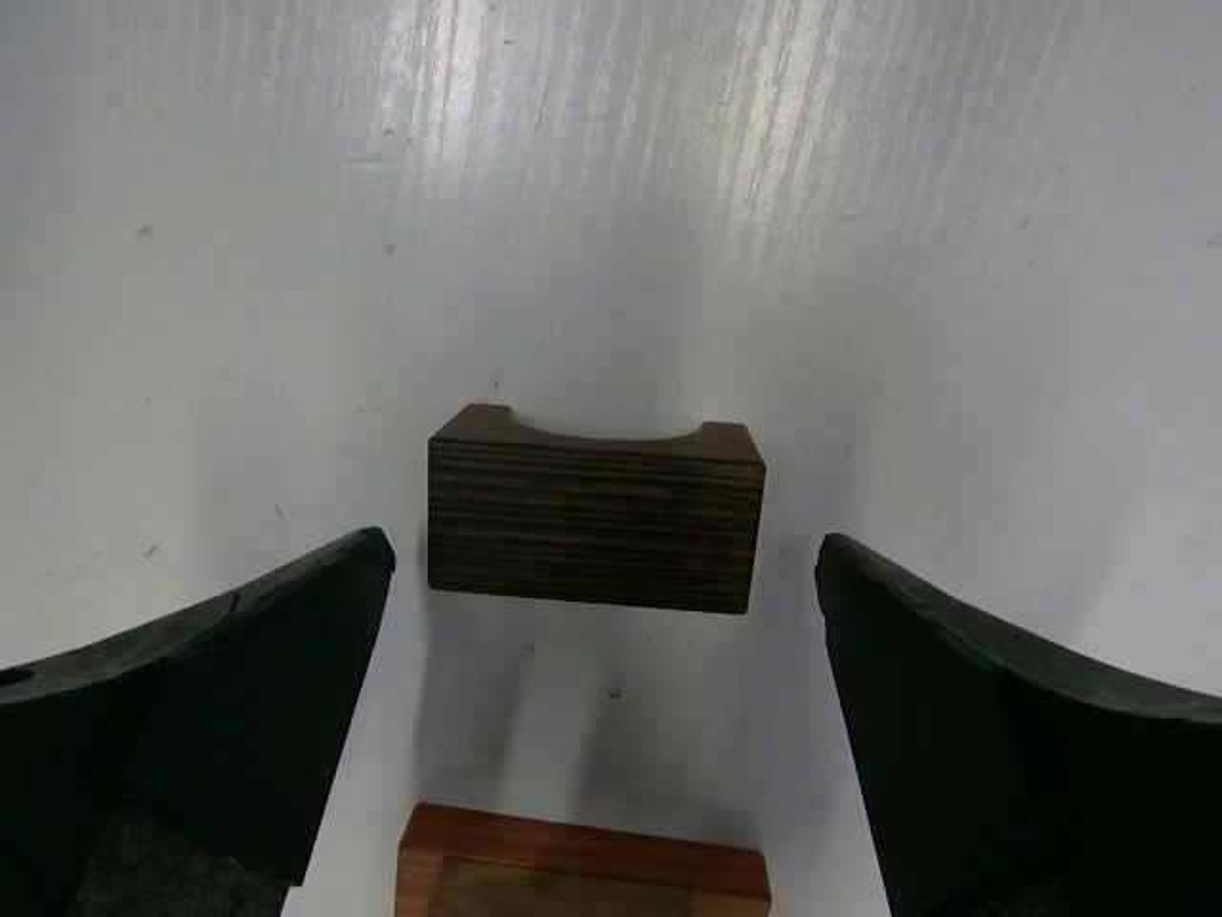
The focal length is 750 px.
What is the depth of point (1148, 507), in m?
0.159
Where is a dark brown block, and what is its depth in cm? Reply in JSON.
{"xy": [596, 512], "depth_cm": 13.5}
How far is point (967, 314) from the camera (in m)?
0.149
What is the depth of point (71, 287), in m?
0.154
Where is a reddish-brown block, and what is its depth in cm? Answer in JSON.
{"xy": [583, 870], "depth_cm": 17.7}
